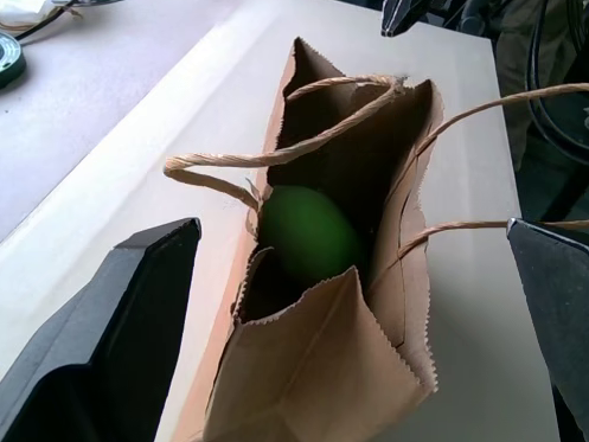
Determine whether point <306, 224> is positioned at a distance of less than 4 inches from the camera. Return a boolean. false
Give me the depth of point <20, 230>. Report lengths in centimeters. 32.5 centimeters
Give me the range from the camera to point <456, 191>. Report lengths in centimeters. 40.3 centimeters
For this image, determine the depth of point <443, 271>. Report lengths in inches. 12.5 inches
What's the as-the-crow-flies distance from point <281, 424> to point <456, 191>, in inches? 11.1 inches
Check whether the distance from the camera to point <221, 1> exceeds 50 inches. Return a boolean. false
